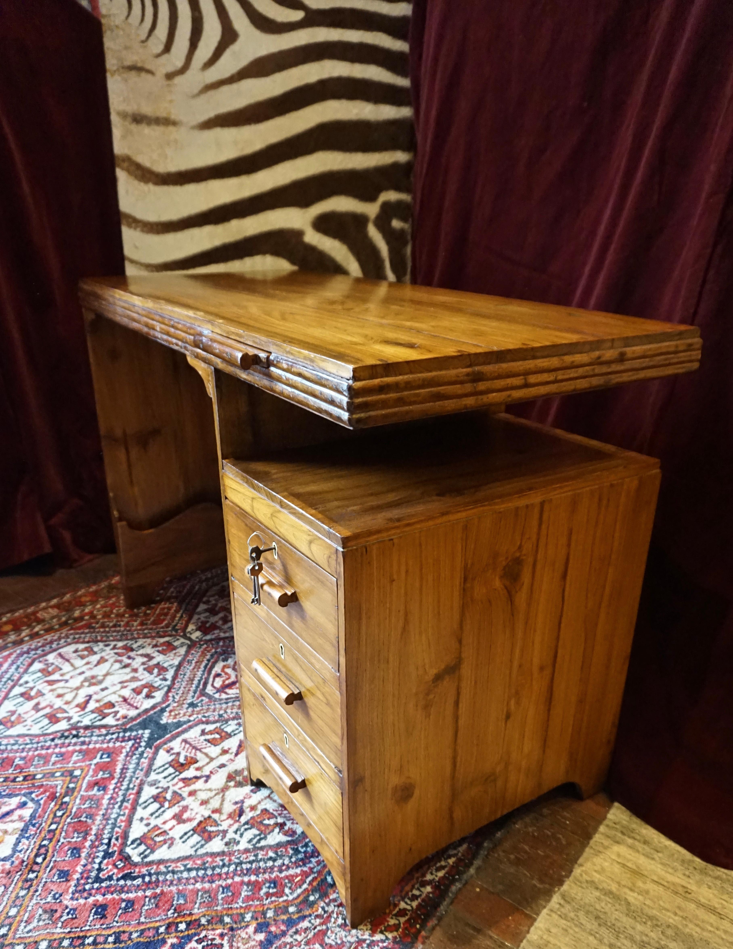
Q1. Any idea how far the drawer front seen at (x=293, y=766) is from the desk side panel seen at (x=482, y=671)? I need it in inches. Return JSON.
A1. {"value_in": 11.2}

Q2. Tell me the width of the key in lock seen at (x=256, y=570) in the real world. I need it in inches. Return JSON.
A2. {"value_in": 0.7}

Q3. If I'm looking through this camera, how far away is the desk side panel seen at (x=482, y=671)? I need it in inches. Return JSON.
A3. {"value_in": 43.9}

